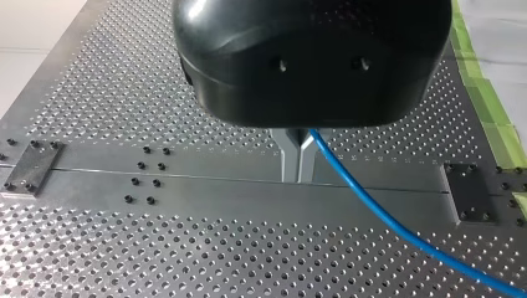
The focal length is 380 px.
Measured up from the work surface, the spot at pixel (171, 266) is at 0.0 cm.
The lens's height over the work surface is 43.8 cm.
